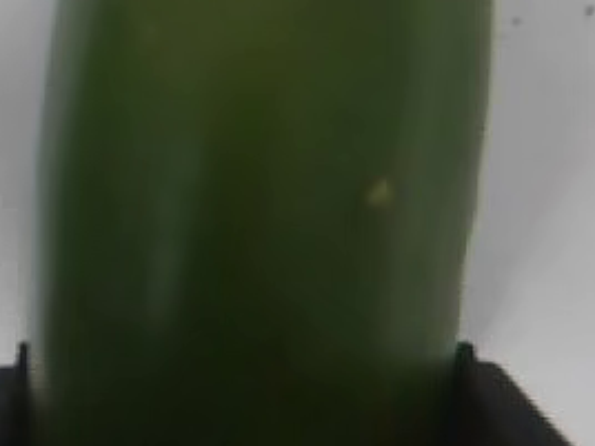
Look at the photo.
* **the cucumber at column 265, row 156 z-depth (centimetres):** 8
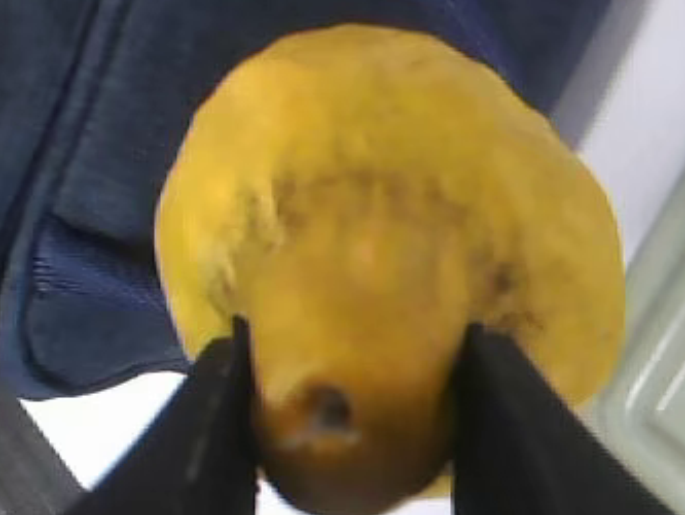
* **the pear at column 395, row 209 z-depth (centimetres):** 12
